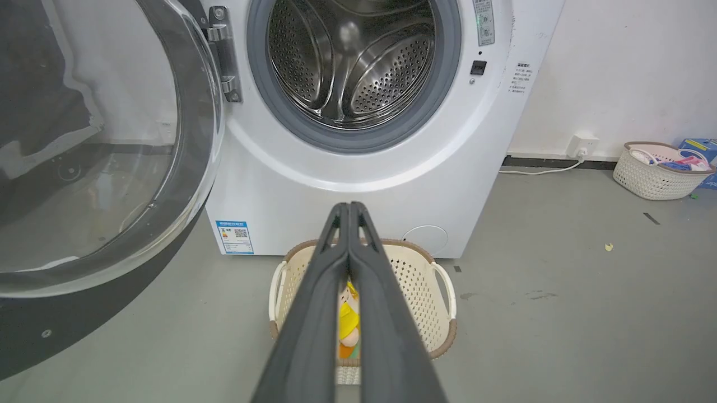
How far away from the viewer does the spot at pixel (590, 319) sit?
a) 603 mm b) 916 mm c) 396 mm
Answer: a
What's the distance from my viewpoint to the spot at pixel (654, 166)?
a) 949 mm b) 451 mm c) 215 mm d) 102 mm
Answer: a
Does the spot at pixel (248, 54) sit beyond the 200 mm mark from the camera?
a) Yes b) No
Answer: a
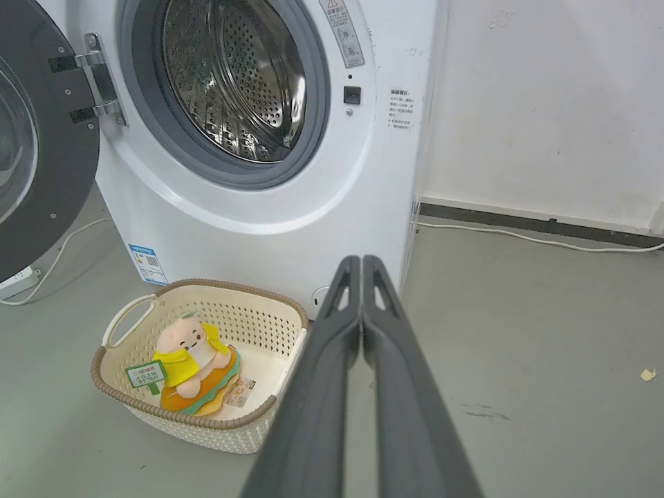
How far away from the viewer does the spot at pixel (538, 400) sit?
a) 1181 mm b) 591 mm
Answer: b
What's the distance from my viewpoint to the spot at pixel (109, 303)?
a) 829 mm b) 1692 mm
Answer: a
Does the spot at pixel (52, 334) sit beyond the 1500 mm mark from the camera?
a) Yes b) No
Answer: b
